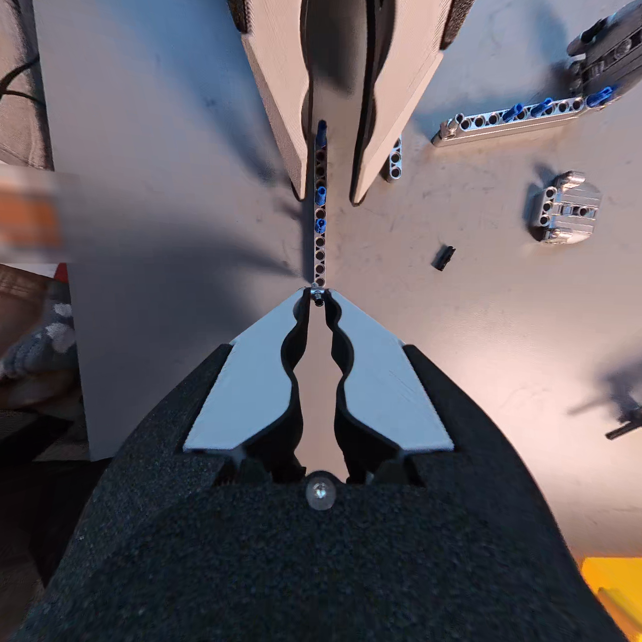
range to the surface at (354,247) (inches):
6.7
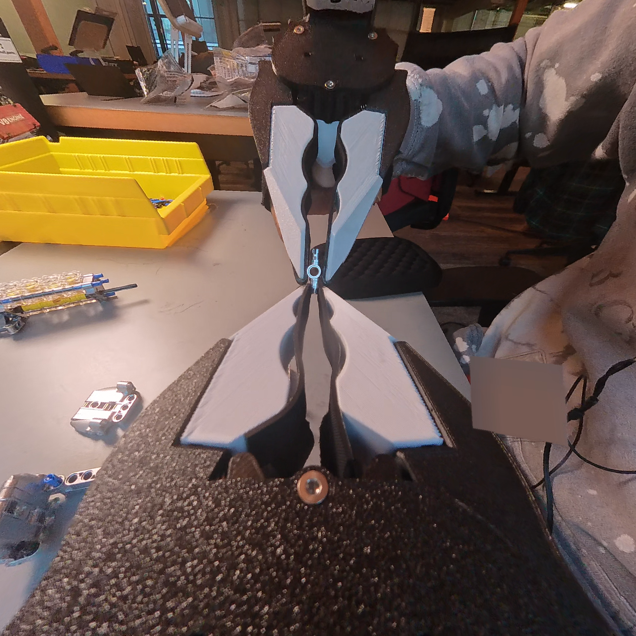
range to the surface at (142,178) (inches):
20.0
